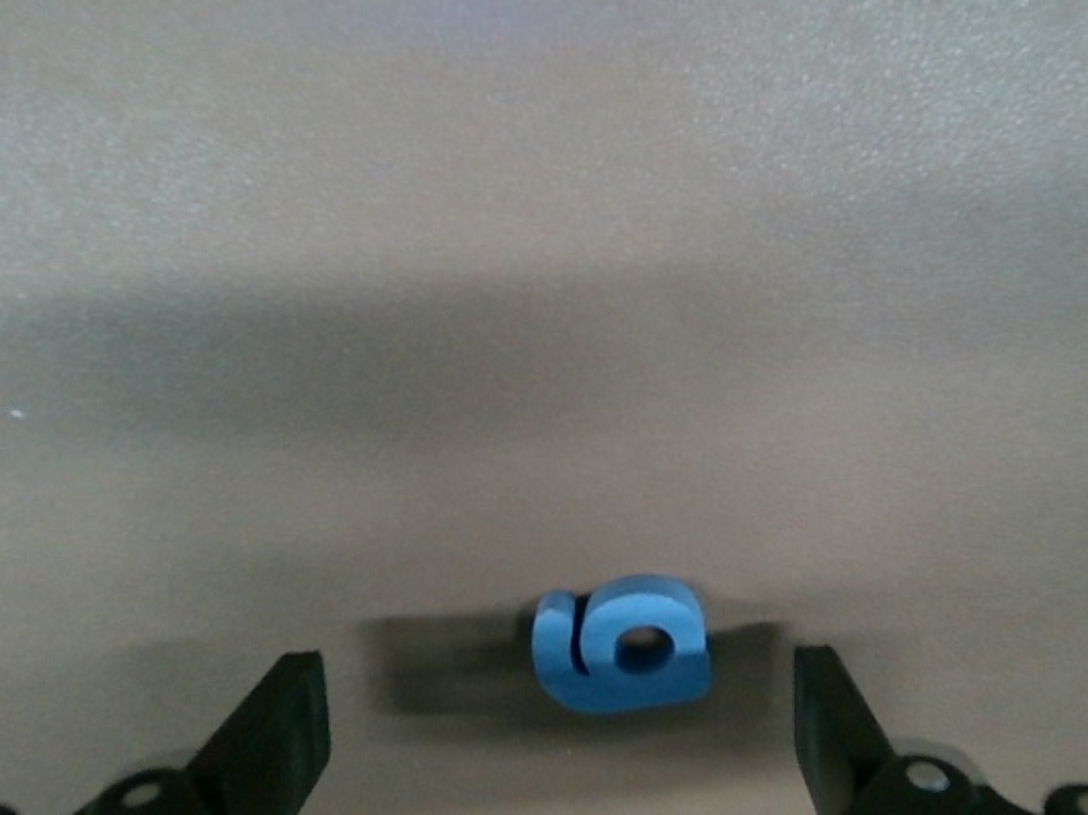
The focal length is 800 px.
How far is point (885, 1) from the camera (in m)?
0.134
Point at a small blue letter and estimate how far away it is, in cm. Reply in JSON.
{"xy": [594, 670], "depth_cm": 14.8}
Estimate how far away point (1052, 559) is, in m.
0.153
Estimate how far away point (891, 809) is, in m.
0.098
